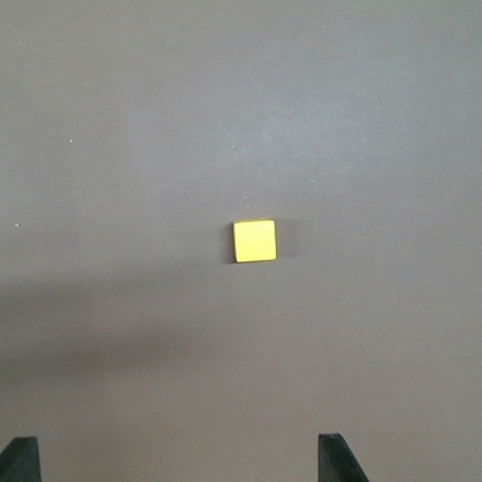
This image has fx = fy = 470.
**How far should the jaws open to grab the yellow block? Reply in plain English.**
I'd say 53 millimeters.

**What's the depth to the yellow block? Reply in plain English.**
I'd estimate 605 millimeters.

